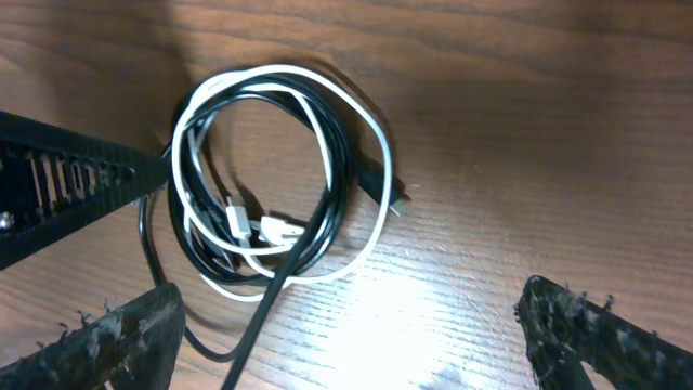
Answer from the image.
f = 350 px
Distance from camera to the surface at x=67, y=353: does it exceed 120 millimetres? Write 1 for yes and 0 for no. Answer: 0
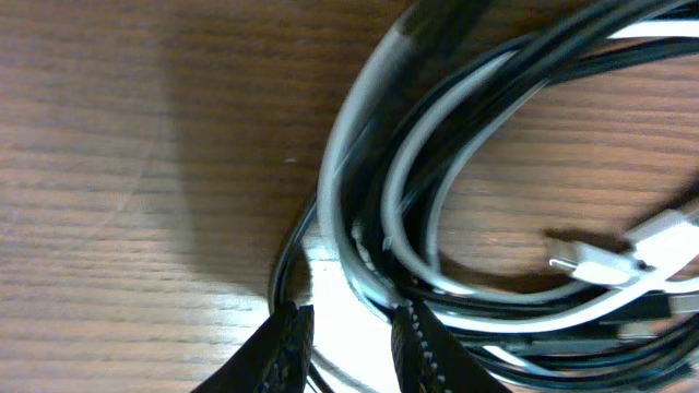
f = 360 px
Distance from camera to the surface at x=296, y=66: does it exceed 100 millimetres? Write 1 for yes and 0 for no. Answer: 0
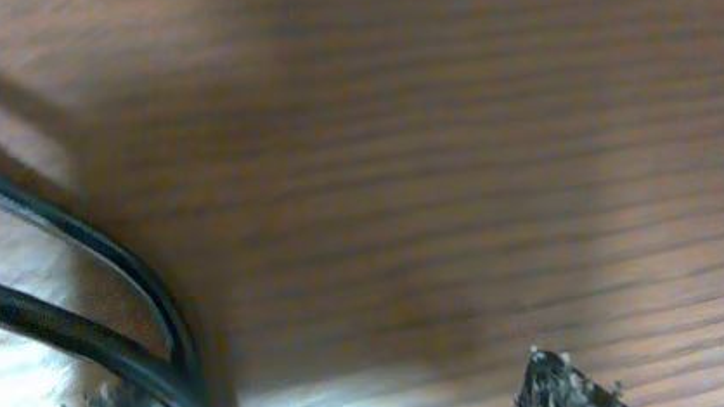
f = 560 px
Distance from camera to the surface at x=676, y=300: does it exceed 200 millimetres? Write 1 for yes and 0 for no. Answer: 0
